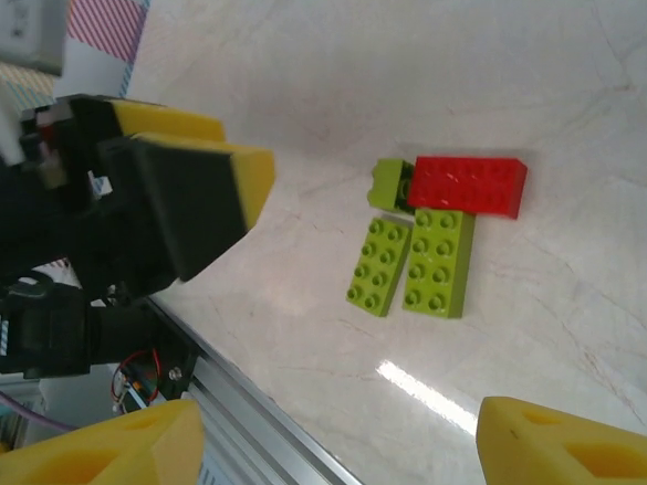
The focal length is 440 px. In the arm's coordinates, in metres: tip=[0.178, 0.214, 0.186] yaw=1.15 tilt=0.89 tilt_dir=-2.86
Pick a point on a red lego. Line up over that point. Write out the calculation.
Red lego: pixel (484, 186)
Going straight down, the gripper lands at: (549, 368)
Offset right in the image: about -0.019 m
Offset up in the image: about 0.100 m
Image right, in the arm's axes = (cos(yaw), sin(yaw)) = (cos(1.15), sin(1.15)) = (0.408, 0.913)
Image up, in the arm's axes = (-sin(yaw), cos(yaw)) = (-0.913, 0.408)
Move = offset right * image right + offset up * image up = -0.019 * (0.408, 0.913) + 0.100 * (-0.913, 0.408) = (-0.099, 0.023) m
New position = tip + move = (0.178, 0.214) + (-0.099, 0.023) = (0.079, 0.237) m
Distance to move = sqrt((-0.099)^2 + 0.023^2) = 0.102 m
Already lined up (within 0.02 m)? 0.102 >= 0.02, so no
